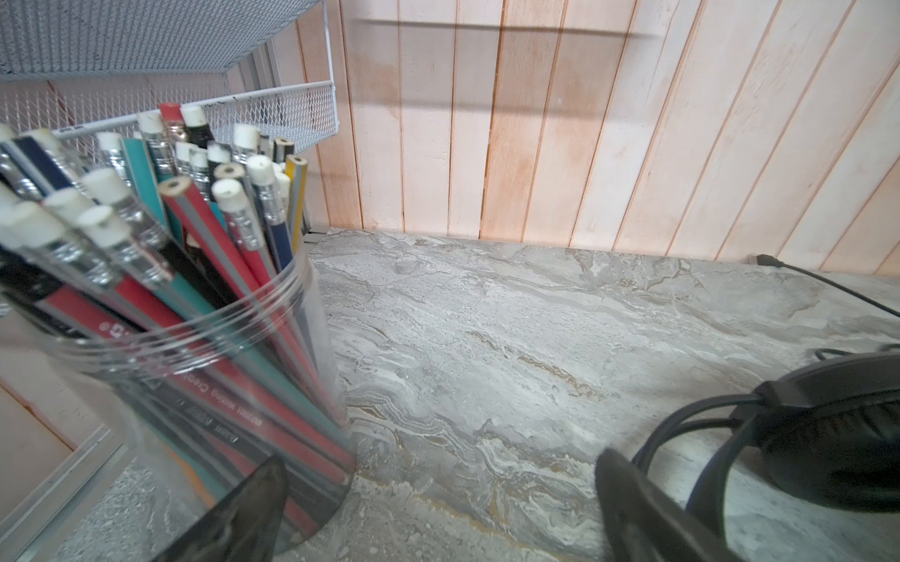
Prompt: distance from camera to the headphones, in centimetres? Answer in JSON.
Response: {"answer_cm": 17.7}

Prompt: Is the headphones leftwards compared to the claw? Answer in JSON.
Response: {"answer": false}

